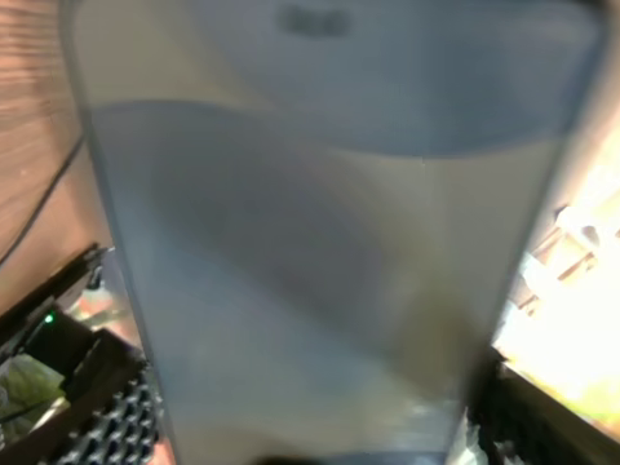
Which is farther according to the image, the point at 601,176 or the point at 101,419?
the point at 601,176

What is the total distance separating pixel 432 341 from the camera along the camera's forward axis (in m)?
0.083

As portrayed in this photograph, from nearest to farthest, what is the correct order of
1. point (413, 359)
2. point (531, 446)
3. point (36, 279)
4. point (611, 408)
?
point (531, 446) → point (413, 359) → point (36, 279) → point (611, 408)

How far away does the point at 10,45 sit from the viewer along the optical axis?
23.1 centimetres

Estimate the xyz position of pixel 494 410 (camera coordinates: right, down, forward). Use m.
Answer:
(0.033, 0.032, 0.075)

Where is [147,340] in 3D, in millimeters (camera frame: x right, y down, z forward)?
(-34, 22, 86)

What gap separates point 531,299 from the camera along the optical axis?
39.89 inches

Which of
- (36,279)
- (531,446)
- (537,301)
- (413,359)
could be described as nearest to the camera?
(531,446)

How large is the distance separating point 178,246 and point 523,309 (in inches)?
43.71

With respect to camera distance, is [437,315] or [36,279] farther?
[36,279]

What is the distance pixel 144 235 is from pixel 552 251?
1049mm

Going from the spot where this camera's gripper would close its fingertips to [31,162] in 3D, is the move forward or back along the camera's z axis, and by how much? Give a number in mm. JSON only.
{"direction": "forward", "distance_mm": 229}

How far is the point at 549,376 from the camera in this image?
3.658 ft

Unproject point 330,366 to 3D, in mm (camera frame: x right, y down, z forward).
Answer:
(4, 28, 87)

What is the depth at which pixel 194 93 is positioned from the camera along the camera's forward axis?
0.232 feet

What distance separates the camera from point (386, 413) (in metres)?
0.091

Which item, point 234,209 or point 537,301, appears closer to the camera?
point 234,209

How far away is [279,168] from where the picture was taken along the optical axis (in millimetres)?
74

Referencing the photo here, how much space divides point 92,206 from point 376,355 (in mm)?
505

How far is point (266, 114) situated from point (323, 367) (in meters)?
0.052

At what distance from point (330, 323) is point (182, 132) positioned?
0.045 metres

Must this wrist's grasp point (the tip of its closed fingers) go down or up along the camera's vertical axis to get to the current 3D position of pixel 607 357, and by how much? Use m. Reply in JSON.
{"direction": "down", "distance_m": 0.283}

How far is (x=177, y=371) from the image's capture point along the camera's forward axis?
0.292 feet

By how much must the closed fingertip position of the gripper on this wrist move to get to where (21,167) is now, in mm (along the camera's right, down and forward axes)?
(-219, -84, 220)

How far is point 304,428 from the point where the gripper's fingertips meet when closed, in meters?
0.011

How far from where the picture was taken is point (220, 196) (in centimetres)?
7.6

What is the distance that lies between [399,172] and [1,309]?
0.523 meters
